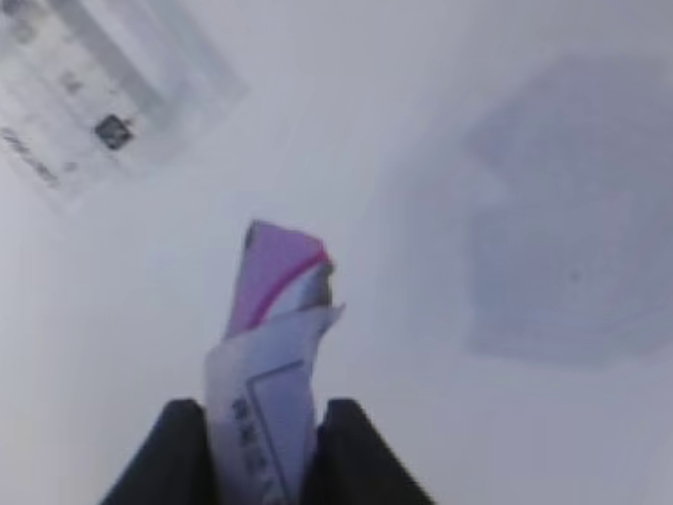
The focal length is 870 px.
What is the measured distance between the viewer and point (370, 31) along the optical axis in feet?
0.456

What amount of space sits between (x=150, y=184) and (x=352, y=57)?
45 millimetres

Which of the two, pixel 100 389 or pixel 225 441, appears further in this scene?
pixel 100 389

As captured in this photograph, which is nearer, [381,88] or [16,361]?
[381,88]

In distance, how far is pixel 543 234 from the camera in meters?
0.155

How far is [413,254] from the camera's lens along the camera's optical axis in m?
0.160

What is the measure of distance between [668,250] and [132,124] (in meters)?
0.092

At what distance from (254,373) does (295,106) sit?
0.062 m

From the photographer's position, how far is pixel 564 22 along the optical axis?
0.135 meters

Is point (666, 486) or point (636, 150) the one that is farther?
point (666, 486)

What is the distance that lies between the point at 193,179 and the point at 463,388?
6.7cm

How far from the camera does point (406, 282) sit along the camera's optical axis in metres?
0.164

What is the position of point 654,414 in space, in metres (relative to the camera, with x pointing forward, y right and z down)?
(0.171, 0.059, 0.030)

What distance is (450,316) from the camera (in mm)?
166

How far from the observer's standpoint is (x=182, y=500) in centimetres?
9.0

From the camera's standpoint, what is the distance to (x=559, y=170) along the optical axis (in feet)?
0.485

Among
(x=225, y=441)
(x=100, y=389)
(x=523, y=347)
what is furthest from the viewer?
(x=100, y=389)

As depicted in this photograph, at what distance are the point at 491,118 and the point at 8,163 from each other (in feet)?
0.291

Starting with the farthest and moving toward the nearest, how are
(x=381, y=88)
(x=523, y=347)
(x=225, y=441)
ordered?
1. (x=523, y=347)
2. (x=381, y=88)
3. (x=225, y=441)

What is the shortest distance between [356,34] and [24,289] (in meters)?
0.088

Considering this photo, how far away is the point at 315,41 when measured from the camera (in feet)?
0.462

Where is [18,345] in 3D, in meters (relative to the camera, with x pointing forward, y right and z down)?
(0.185, -0.069, 0.020)

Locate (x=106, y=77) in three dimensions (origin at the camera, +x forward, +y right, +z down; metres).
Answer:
(0.137, -0.037, -0.028)
